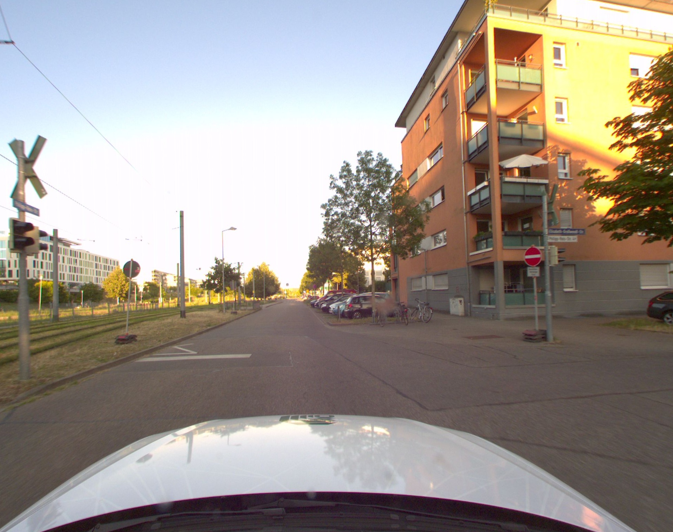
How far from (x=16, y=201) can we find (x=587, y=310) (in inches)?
889

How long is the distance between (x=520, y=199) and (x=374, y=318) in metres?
9.11

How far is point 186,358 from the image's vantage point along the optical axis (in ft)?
26.9

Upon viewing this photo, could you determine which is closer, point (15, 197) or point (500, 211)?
point (15, 197)

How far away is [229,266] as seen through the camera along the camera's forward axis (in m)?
31.2

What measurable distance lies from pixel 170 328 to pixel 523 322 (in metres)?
16.7

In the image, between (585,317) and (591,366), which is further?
(585,317)

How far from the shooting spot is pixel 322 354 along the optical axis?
8791 millimetres

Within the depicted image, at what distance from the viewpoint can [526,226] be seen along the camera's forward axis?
20.8m

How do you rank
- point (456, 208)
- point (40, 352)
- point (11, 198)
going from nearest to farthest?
point (11, 198)
point (40, 352)
point (456, 208)

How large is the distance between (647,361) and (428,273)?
17342 millimetres

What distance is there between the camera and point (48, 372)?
20.2 feet

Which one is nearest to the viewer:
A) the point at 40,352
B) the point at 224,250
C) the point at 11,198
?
the point at 11,198

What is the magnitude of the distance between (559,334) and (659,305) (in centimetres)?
613

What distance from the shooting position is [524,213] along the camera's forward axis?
19640mm

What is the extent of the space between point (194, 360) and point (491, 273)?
17.1 m

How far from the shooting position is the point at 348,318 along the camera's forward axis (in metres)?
22.3

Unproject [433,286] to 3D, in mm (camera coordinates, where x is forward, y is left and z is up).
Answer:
(24644, -6656, -1489)

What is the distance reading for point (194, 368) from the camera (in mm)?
7007

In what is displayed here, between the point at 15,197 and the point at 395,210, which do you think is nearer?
the point at 15,197

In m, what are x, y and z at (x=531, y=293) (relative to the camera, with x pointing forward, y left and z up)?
(17.69, -9.49, -1.41)

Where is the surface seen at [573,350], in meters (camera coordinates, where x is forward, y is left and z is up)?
(9.60, -6.25, -2.26)

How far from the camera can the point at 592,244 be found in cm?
1862
